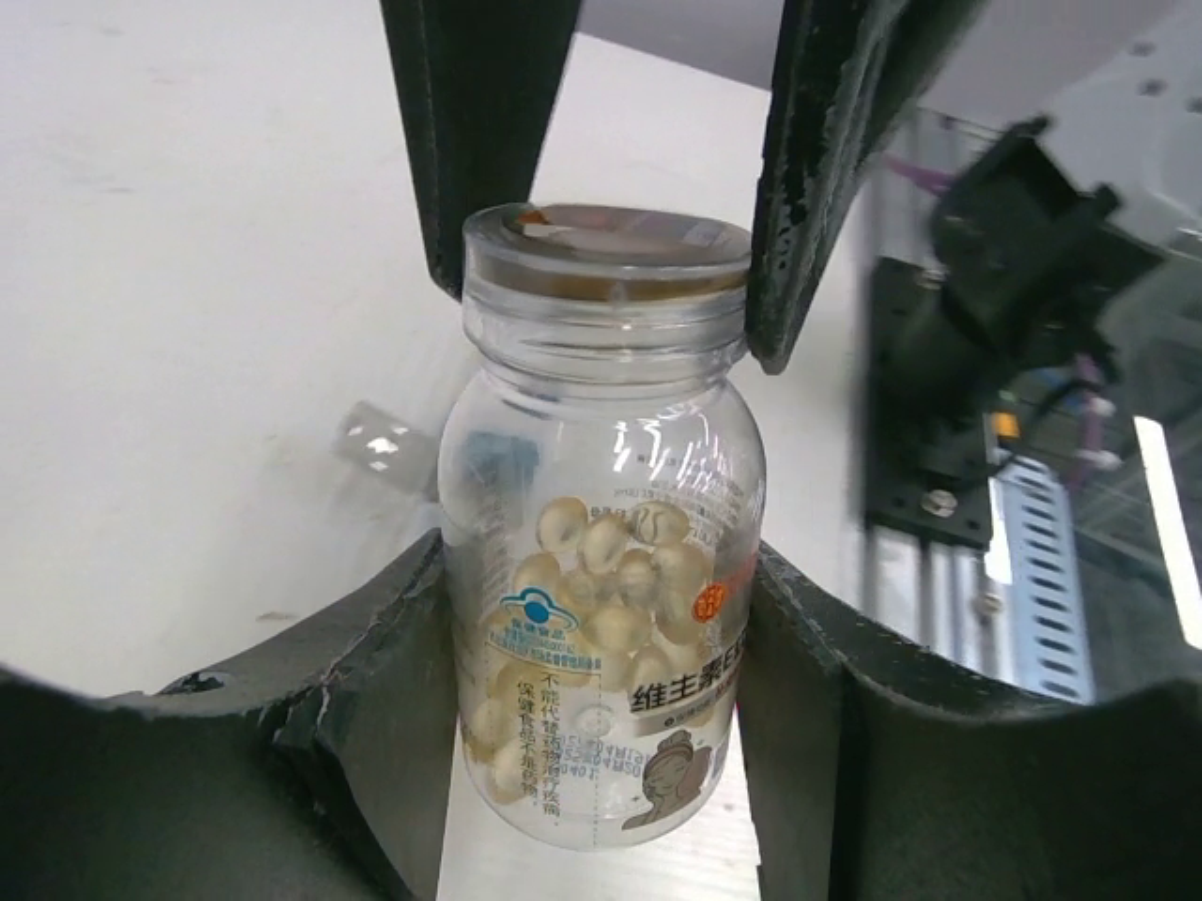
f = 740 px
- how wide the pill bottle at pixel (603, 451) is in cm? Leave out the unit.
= 4.7
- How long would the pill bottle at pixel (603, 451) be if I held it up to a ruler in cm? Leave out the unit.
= 10.1
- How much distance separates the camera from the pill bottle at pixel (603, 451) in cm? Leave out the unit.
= 9.4
